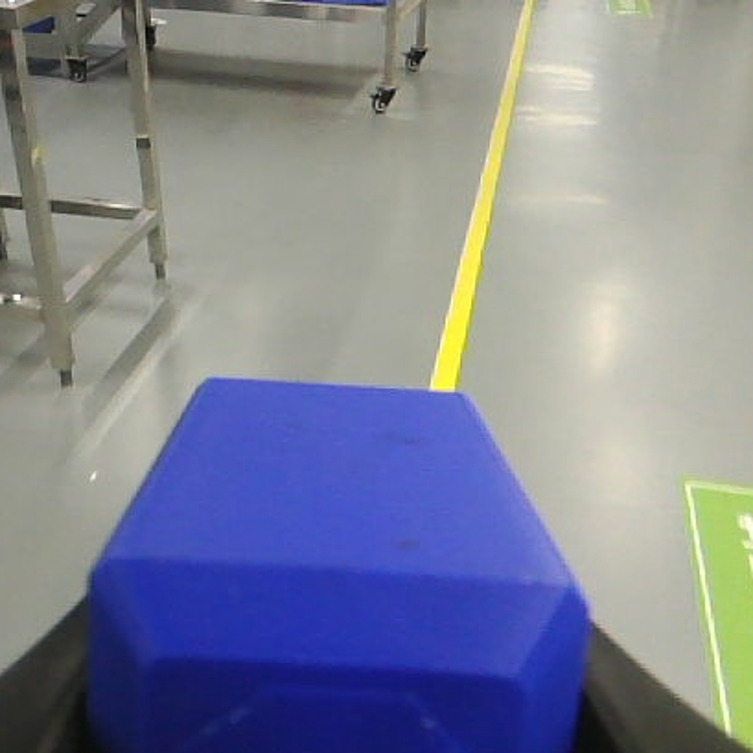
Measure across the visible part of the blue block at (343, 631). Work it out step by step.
Physical size ≈ 4.6 cm
Edge pixels: (93, 630), (586, 633)
Size in the image = sqrt((586 - 93)^2 + (633 - 630)^2) = 493 px
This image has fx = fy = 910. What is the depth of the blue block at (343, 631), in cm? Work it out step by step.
Distance = focal length * physical size / size in the image = 910 * 4.6 / 493 = 8.5 cm
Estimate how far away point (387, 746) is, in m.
0.08
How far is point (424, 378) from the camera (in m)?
2.08
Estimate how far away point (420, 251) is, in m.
2.67
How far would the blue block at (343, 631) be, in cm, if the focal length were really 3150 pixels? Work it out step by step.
Distance = focal length * physical size / size in the image = 3150 * 4.6 / 493 = 29.4 cm
